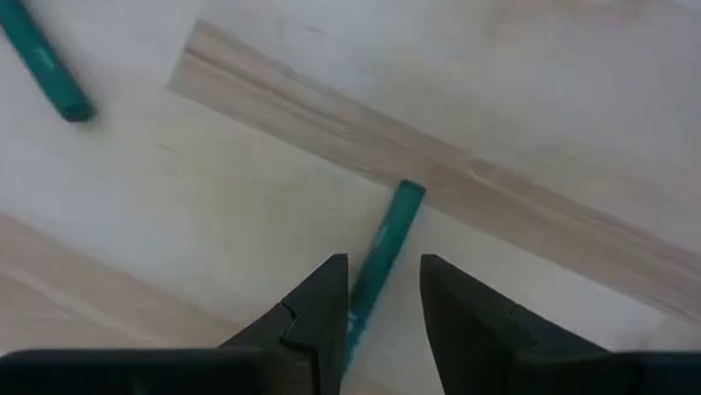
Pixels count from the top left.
estimated depth of the spot at pixel (31,250): 11.1cm
the spot at pixel (0,110) depth estimate: 11.0cm
the green crayon near (385,254) distance from lens: 11.3cm
